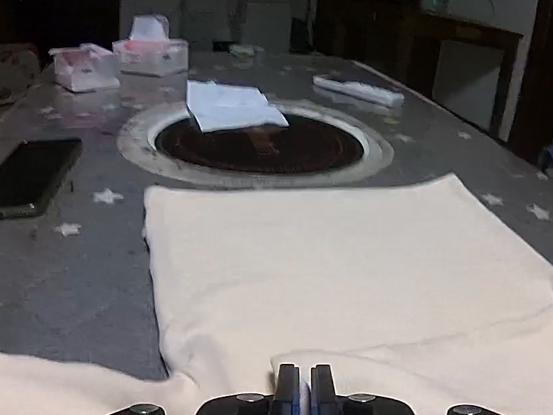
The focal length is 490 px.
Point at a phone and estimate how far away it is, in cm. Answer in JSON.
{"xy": [23, 186], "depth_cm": 36.7}
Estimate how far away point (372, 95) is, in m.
0.730
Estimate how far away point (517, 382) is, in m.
0.233
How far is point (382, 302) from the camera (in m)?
0.285
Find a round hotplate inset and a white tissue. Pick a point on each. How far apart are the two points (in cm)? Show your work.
Round hotplate inset: at (324, 147), depth ≈ 54.0 cm
White tissue: at (219, 106), depth ≈ 61.9 cm
Difference in the image plane ≈ 15.6 cm
Depth difference = 61.9 − 54.0 = 7.9 cm
Straight-line distance = √(difference in the image plane² + depth difference²) = √(15.6² + 7.9²) = 17.5 cm
